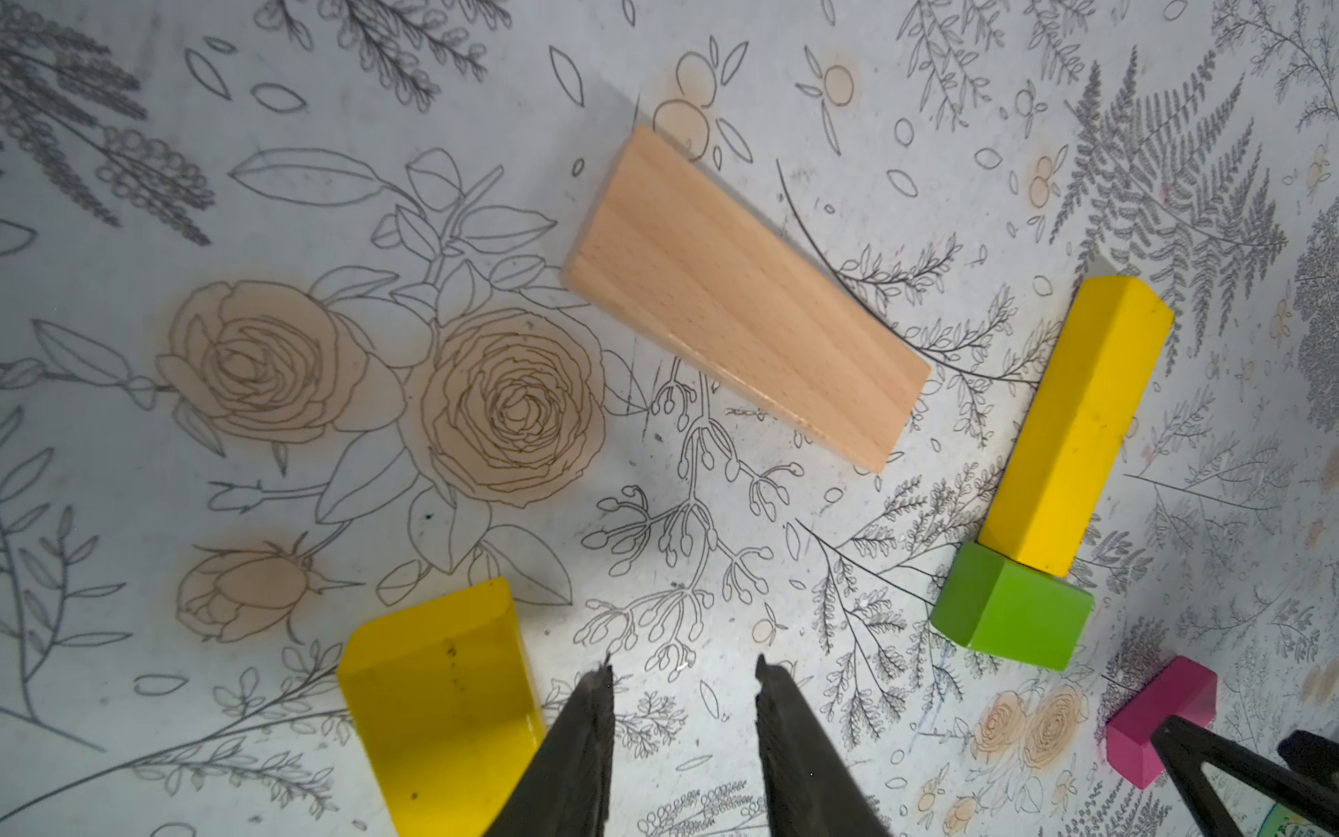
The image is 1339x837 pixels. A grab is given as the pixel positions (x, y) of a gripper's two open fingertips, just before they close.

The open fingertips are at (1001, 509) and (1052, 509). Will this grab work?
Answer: No

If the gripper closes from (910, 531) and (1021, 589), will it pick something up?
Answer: No

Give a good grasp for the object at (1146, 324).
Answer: [[956, 515], [1086, 559]]

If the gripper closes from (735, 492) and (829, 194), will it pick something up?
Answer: Yes

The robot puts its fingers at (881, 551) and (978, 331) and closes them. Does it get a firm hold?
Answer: No

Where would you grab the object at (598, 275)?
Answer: [[705, 435], [806, 223]]

